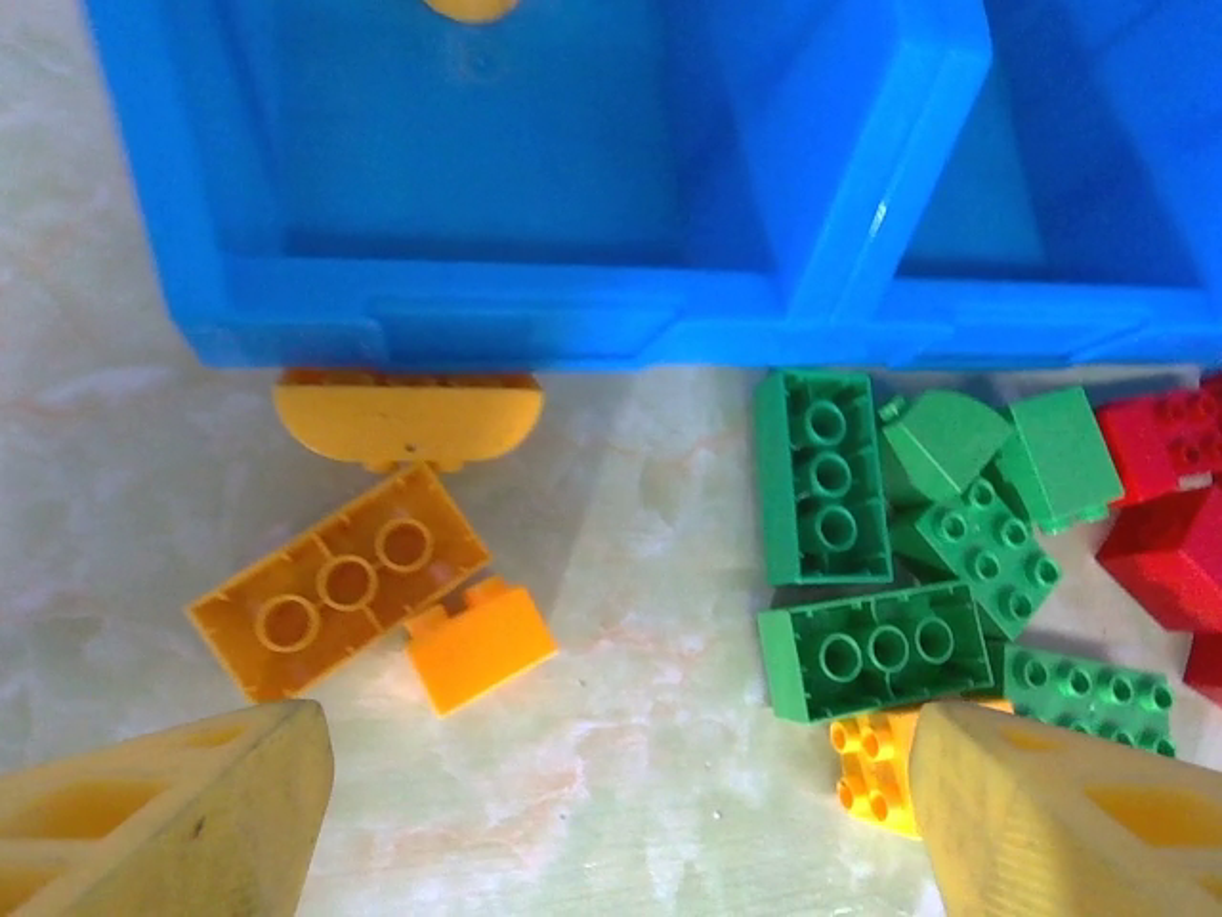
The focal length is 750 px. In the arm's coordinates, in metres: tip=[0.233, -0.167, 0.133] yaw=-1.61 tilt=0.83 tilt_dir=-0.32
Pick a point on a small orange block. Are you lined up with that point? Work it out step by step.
Small orange block: at (482, 646)
Spot straight below the gripper: (512, 683)
Offset right in the image ≈ -0.008 m
Offset up in the image ≈ 0.009 m
Image right, in the arm's axes = (cos(yaw), sin(yaw)) = (cos(-1.61), sin(-1.61)) = (-0.039, -0.999)
Image up, in the arm's axes = (-sin(yaw), cos(yaw)) = (0.999, -0.039)
Move = offset right * image right + offset up * image up = -0.008 * (-0.039, -0.999) + 0.009 * (0.999, -0.039) = (0.009, 0.008) m
Target = tip + move = (0.233, -0.167) + (0.009, 0.008) = (0.242, -0.159) m
Length of the move = sqrt(0.009^2 + 0.008^2) = 0.012 m
Lined up (within 0.02 m)? 0.012 < 0.02, so yes
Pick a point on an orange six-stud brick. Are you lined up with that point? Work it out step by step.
Orange six-stud brick: at (344, 583)
Spot straight below the gripper: (512, 683)
Offset right in the image ≈ -0.041 m
Offset up in the image ≈ 0.022 m
Image right, in the arm's axes = (cos(yaw), sin(yaw)) = (cos(-1.61), sin(-1.61)) = (-0.039, -0.999)
Image up, in the arm's axes = (-sin(yaw), cos(yaw)) = (0.999, -0.039)
Move = offset right * image right + offset up * image up = -0.041 * (-0.039, -0.999) + 0.022 * (0.999, -0.039) = (0.024, 0.040) m
Target = tip + move = (0.233, -0.167) + (0.024, 0.040) = (0.257, -0.127) m
Length of the move = sqrt(0.024^2 + 0.040^2) = 0.047 m
Lined up (within 0.02 m)? 0.047 >= 0.02, so no
